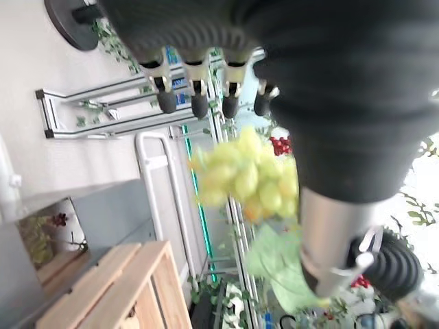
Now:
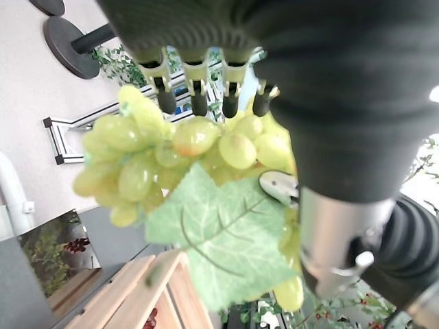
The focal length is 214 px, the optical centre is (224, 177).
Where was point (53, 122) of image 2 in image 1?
[45, 94]
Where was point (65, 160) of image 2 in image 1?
[55, 135]
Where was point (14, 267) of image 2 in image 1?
[13, 248]
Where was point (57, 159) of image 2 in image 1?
[47, 133]
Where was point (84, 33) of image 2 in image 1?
[86, 4]
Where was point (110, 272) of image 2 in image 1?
[97, 254]
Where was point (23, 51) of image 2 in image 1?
[21, 15]
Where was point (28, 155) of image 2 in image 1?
[17, 126]
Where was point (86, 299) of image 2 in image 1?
[73, 279]
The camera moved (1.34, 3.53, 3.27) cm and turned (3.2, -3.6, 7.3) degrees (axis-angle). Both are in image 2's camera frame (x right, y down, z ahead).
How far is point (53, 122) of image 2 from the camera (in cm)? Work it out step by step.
Same point in image 1: (45, 94)
Lens distortion: small
Corrected for the turn = (45, 94) rotated by (-3.2, 3.6, -7.3) degrees = (62, 132)
Parallax in y = 132 − 122 = 10 px
Pixels from centre = 132 − 177 = -45 px
Depth = (focal length × move down − pixels from centre × move ahead) ÷ parallax = (214 × 3.53 − (-45) × 3.27) ÷ 10 = (755.42 − (-147.15)) ÷ 10 = 902.57 ÷ 10 = 90.3 cm
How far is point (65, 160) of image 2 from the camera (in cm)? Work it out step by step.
Same point in image 1: (55, 135)
Lens distortion: small
Corrected for the turn = (55, 135) rotated by (-3.2, 3.6, -7.3) degrees = (74, 169)
Parallax in x = 74 − 65 = 9 px, too small to triangulate
Depth by eye ≈ 89.3 cm
